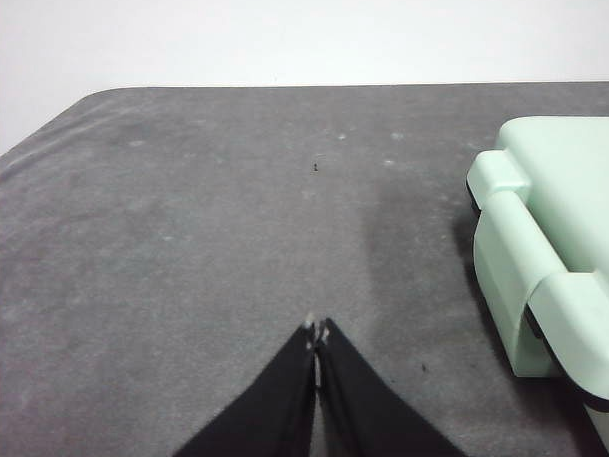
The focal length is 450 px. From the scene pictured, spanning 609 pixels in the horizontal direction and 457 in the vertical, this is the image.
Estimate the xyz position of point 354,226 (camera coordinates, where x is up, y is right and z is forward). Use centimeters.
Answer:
(0.2, 4.1, 37.0)

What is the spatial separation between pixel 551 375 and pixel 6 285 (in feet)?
1.149

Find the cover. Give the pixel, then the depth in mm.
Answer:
[550,256], 210 mm

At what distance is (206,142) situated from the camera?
0.523 meters

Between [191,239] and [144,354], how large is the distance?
0.114m

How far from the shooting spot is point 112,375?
0.843 feet

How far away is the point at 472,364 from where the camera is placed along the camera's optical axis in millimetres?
251

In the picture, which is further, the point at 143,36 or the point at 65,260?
the point at 143,36

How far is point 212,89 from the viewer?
0.691 m

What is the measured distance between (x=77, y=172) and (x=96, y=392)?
29.0 cm

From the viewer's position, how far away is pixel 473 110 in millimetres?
577

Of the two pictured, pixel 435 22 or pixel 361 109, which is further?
pixel 435 22

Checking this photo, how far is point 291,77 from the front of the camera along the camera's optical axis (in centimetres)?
68.8

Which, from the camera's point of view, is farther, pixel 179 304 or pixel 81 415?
pixel 179 304

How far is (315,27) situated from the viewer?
0.649 meters

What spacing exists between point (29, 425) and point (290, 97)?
515 mm

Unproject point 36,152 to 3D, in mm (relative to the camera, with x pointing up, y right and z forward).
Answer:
(84, -296, 513)

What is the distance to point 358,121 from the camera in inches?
22.09
